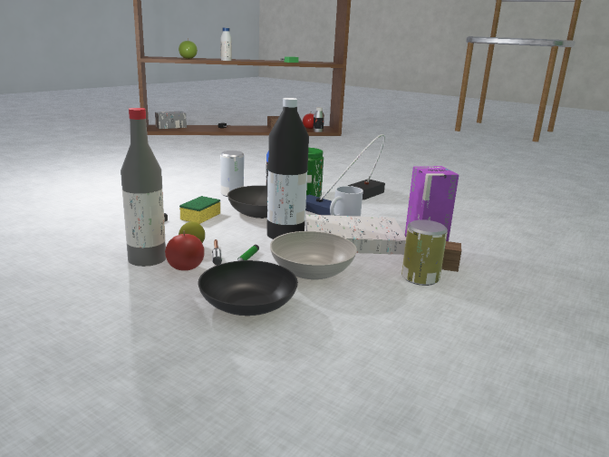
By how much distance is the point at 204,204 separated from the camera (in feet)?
4.146

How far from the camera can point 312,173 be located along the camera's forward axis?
143.1 cm

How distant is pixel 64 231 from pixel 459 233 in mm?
932

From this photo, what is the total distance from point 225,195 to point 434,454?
1.006 meters

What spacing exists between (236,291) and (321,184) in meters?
0.619

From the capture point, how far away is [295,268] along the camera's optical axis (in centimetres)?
94.3

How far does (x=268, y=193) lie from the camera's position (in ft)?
3.783

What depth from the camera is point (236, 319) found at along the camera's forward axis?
0.840m

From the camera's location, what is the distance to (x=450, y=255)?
104.7 cm

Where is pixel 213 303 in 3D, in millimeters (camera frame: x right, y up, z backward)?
(-146, -119, -818)

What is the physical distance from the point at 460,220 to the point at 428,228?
429 mm

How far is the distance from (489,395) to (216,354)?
38.3cm

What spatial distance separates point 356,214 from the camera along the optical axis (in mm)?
1286

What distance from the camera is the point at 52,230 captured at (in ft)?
3.805

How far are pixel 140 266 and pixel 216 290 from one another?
7.92 inches

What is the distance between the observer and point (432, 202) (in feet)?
3.482

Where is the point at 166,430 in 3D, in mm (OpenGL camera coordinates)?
(-163, -237, -601)

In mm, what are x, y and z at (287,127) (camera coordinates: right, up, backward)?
(-36, 214, -1086)
